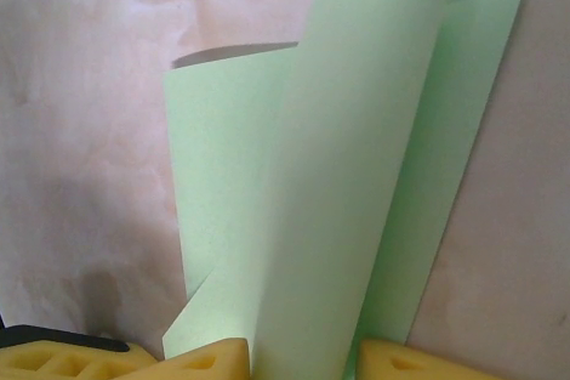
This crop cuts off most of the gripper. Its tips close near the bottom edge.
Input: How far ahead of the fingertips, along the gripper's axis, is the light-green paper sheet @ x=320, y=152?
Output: about 0.5 cm
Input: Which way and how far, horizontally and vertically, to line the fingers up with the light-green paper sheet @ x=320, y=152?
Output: 0.2 cm right, then 4.2 cm up
